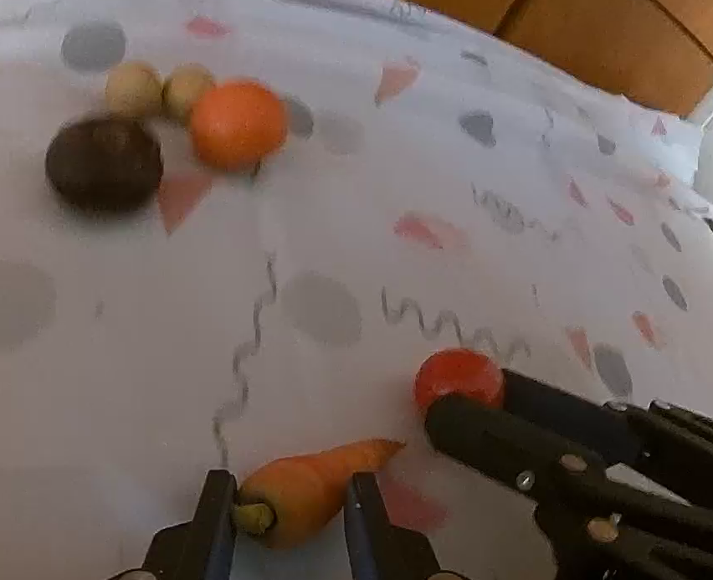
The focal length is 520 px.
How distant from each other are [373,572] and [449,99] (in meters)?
0.286

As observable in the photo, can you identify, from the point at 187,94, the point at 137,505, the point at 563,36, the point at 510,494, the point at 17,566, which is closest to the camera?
the point at 17,566

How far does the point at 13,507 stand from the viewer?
0.305 feet

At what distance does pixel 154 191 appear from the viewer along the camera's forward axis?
16.2cm

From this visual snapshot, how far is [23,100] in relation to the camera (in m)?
0.172

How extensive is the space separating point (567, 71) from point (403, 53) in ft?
0.861

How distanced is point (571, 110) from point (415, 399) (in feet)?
1.384

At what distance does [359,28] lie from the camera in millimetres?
346

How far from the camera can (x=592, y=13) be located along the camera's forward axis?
1.476ft

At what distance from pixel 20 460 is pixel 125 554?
0.116 feet

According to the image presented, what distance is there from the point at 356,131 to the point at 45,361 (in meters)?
0.194

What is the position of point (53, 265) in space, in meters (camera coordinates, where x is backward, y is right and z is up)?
(-0.139, -0.092, 0.010)

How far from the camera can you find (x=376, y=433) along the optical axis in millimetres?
155

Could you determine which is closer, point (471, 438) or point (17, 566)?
point (17, 566)

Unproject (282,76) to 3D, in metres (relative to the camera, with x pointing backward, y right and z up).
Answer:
(-0.250, -0.035, 0.112)

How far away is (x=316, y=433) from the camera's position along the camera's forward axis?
14.5 cm

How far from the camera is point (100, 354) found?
0.129 meters

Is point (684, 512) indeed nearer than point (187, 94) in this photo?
Yes

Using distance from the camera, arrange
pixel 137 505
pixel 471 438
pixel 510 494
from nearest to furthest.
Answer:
pixel 137 505, pixel 471 438, pixel 510 494

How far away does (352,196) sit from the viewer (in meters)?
0.228

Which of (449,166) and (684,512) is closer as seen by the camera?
(684,512)

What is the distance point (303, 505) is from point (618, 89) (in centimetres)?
63.3

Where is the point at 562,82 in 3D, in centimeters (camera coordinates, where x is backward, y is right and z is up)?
(-48.3, 22.2, 22.2)
